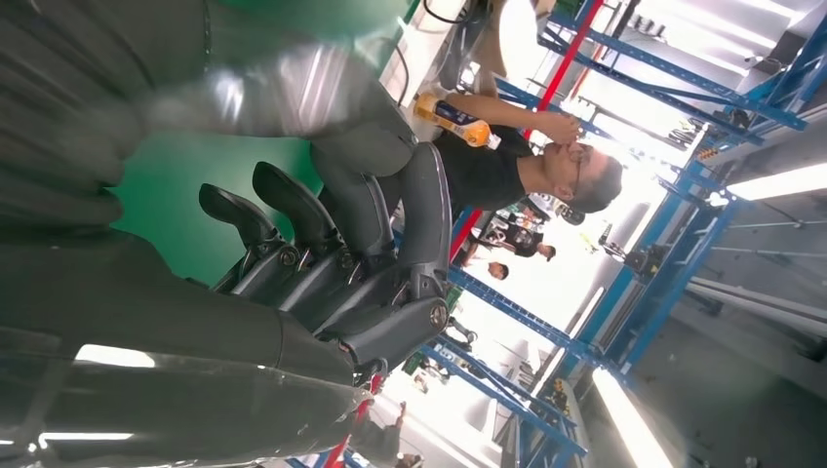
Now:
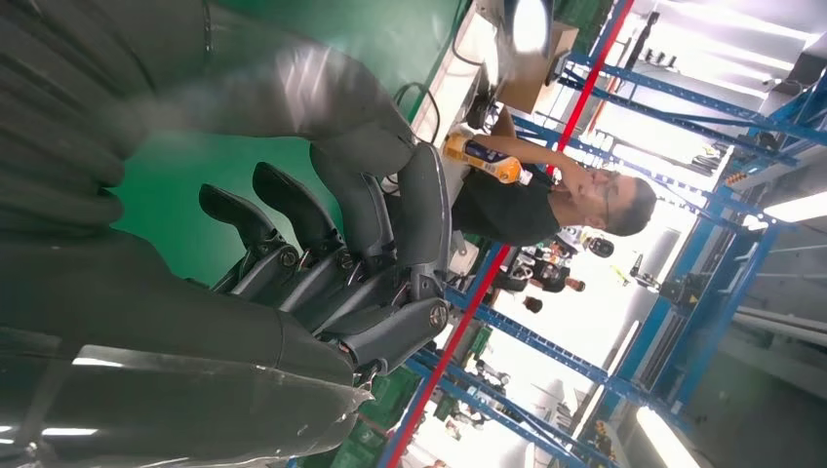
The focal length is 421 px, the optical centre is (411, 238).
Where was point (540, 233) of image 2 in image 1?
[506, 199]
